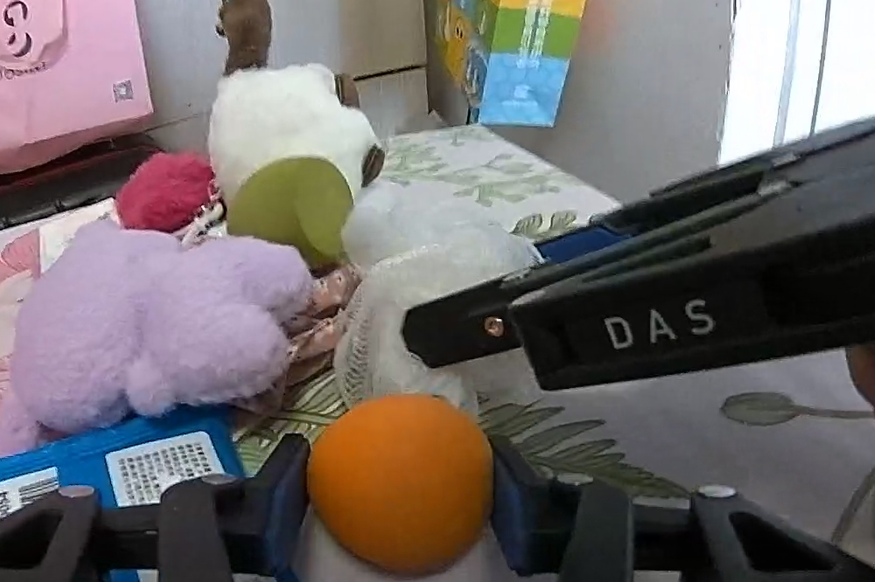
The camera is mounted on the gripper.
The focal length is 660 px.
Using only one horizontal arrow key, which one, right or left, walks a crosshair from the orange foam ball at 400,478 onto the purple plush toy at 147,324?
1) left 2) right

1

Which way should I push the purple plush toy at 147,324 to get it farther from the orange foam ball at 400,478: left or right, from the camera's view?
1) right 2) left

2

After setting the jaws for the pink bag at 31,56 and then reaching for the purple plush toy at 147,324, is the jaw gap too narrow or too wide?
1) too wide 2) too narrow

1

If a label said the pink bag at 31,56 is longer than the purple plush toy at 147,324, would the label be inaccurate?
1) yes 2) no

2

